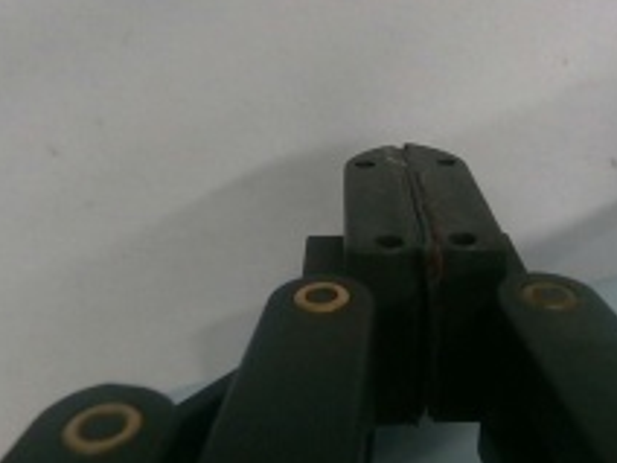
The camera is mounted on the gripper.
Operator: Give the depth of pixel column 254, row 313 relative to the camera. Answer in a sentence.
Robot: The camera sees pixel column 254, row 313 at a depth of 12.0 centimeters.
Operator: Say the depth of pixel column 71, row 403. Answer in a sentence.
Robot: The depth of pixel column 71, row 403 is 6.5 centimeters.
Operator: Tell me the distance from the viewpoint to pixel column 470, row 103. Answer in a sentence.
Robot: Measured from the camera, pixel column 470, row 103 is 11.6 centimeters away.
